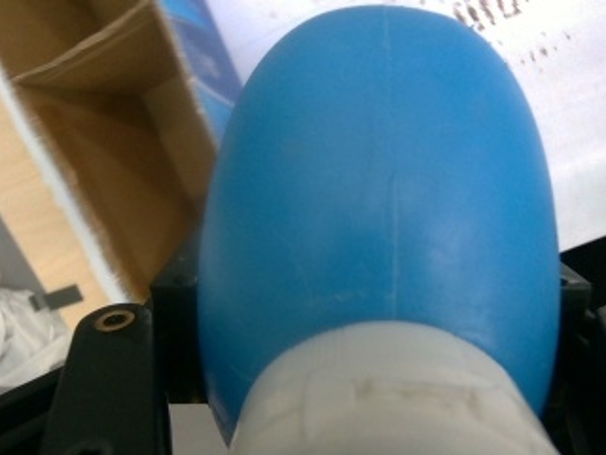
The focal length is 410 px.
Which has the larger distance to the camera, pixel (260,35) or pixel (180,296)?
pixel (260,35)
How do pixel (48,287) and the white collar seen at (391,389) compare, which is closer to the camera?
the white collar seen at (391,389)
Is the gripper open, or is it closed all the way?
Open, with its jaws apart
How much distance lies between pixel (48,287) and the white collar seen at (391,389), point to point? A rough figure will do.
525mm
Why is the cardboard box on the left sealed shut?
It isn't sealed; it's open
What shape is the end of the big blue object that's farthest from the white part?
Smoothly rounded, like a dome
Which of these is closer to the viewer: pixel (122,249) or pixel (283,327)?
pixel (283,327)
